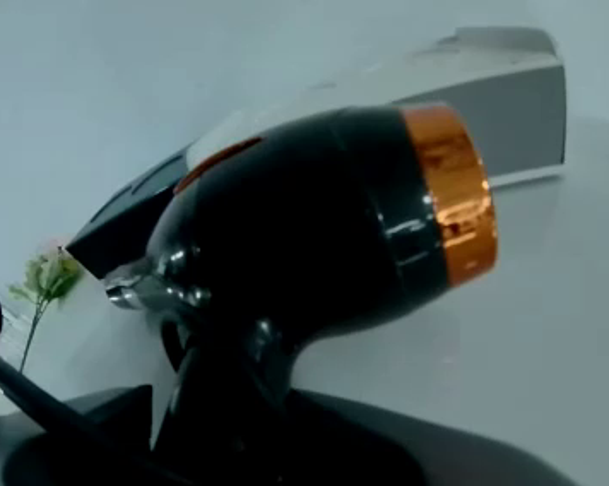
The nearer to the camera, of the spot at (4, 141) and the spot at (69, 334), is the spot at (69, 334).
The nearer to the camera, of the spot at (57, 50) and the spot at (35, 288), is the spot at (57, 50).
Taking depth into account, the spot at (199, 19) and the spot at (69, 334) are 413 millimetres apart.
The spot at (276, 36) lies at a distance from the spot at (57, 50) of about 324 millimetres.
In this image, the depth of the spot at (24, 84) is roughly 235 millimetres.
